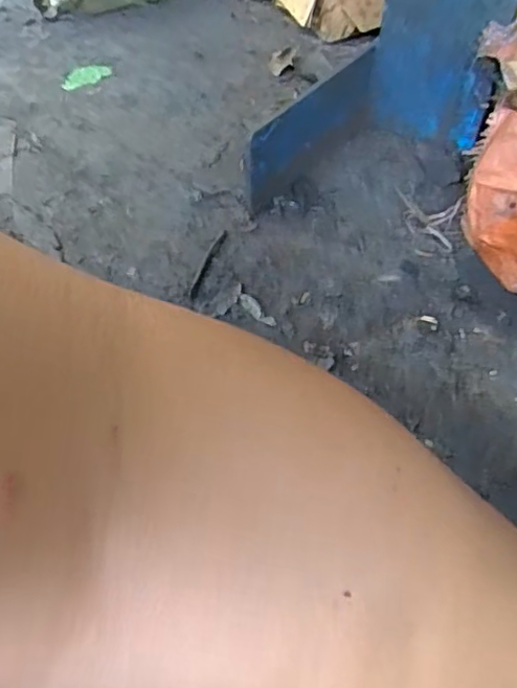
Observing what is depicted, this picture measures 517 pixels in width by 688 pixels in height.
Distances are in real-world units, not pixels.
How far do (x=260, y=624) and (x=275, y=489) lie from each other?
26 mm

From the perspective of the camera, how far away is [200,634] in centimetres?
10.3

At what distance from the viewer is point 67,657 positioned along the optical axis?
89 millimetres

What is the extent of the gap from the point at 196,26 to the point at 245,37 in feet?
0.38

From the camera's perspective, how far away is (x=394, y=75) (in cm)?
89.4

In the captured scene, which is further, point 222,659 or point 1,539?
point 222,659

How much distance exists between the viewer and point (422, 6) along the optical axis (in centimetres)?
81.5

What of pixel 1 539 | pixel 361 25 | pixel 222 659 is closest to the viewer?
pixel 1 539

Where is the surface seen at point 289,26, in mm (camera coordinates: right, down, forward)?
(50, -552, 1142)

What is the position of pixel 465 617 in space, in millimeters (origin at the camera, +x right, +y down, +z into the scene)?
(46, 62, 129)

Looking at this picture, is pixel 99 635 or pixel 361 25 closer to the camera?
pixel 99 635

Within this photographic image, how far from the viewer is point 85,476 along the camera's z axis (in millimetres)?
88

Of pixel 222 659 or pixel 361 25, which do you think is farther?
pixel 361 25

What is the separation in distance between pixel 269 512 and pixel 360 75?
0.92 m

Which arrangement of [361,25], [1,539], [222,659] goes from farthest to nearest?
[361,25], [222,659], [1,539]

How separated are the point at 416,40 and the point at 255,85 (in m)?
0.29

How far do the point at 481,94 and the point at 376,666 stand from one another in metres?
0.83

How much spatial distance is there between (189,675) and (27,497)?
0.172ft

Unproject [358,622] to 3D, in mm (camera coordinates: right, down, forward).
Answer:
(20, 57, 115)

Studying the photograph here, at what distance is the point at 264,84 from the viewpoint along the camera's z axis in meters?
1.04

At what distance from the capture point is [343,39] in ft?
3.57

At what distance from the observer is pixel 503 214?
769mm

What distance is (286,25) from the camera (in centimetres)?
115.1
